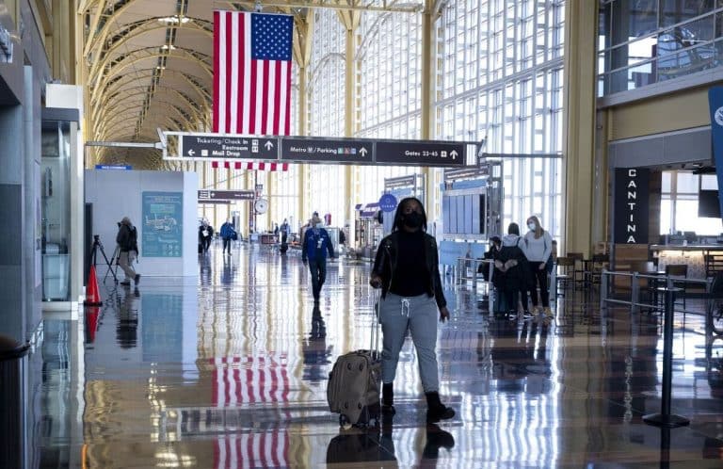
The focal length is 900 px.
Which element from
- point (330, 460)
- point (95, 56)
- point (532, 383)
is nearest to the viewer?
point (330, 460)

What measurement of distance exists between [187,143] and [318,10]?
29.7 m

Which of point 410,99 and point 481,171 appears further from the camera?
point 410,99

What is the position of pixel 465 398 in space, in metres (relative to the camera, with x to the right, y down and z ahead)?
(0.92, 1.45, 7.94)

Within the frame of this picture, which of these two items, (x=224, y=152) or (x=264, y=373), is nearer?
(x=264, y=373)

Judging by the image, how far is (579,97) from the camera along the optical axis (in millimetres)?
24453

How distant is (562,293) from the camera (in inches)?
852

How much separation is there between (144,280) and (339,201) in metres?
26.5

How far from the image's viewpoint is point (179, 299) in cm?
1830

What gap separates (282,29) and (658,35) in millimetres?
9299

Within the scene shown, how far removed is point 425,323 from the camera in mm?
6984

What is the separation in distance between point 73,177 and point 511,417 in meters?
10.4

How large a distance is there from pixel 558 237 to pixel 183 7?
29547 millimetres

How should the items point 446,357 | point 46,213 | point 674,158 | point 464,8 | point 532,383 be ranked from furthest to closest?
1. point 464,8
2. point 674,158
3. point 46,213
4. point 446,357
5. point 532,383

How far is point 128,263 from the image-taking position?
21.2 m

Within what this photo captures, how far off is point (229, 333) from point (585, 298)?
1039 centimetres

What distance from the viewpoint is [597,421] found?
707 centimetres

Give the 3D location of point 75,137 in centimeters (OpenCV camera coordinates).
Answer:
(-483, -163, 1516)

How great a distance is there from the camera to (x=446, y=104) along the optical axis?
33.6 metres

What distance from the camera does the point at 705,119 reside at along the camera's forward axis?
66.4 feet

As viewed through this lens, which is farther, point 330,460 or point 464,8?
point 464,8

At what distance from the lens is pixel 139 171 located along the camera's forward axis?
25.5 meters

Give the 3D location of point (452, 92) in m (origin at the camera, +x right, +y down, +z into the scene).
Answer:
(3.38, -5.27, 33.34)
